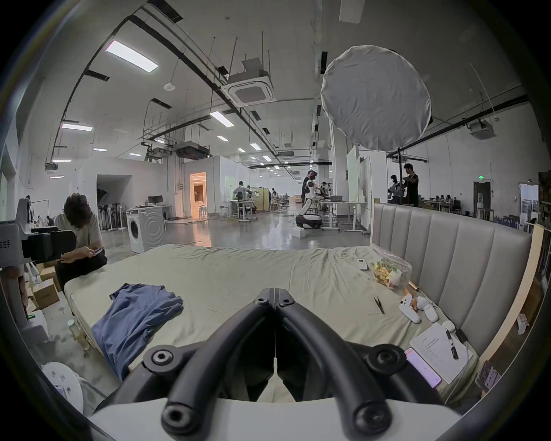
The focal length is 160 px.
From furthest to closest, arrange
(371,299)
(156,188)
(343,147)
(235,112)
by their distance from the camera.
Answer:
(156,188) → (343,147) → (235,112) → (371,299)

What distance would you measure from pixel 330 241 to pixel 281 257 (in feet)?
7.227

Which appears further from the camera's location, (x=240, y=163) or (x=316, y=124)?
(x=240, y=163)

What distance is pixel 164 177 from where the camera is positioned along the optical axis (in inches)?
268.22

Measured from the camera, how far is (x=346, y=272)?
0.792 meters

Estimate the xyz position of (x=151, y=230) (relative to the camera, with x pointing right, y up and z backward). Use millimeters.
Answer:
(-2238, -170, -2379)

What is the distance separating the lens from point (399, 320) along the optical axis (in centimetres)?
37.9

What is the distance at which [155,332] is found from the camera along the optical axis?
358 mm

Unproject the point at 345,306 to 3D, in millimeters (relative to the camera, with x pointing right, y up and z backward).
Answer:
(266, -327, -529)

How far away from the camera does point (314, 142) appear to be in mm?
7296

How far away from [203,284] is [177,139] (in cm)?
858.7

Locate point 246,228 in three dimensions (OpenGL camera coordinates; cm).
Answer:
(-86.5, -23.9, -480.7)

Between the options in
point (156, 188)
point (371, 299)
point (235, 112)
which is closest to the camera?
point (371, 299)

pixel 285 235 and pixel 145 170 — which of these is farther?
pixel 145 170

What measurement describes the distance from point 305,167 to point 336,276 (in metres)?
7.082

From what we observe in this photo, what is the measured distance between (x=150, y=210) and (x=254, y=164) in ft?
19.633

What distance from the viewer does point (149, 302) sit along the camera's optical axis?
491mm

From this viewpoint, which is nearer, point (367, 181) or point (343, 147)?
point (367, 181)

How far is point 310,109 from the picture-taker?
249.58 inches

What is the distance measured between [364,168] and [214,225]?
16.380 feet

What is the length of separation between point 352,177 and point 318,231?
5.827 feet

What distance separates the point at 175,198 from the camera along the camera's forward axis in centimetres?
690.7

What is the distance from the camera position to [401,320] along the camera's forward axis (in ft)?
1.244
